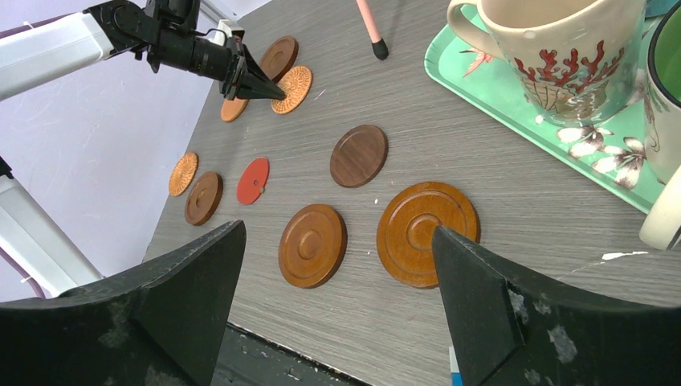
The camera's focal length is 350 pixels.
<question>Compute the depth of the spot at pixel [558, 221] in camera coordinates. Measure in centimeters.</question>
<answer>Approximately 28.8 centimeters.</answer>
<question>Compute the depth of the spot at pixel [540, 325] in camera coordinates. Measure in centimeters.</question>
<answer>Approximately 6.9 centimeters.</answer>
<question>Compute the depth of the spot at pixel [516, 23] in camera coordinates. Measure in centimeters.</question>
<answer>Approximately 26.6 centimeters.</answer>
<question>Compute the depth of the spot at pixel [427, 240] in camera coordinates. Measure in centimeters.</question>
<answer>Approximately 35.0 centimeters.</answer>
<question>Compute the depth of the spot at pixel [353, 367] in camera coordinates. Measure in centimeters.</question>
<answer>Approximately 35.5 centimeters.</answer>
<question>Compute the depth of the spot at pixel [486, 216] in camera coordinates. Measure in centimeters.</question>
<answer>Approximately 32.7 centimeters.</answer>
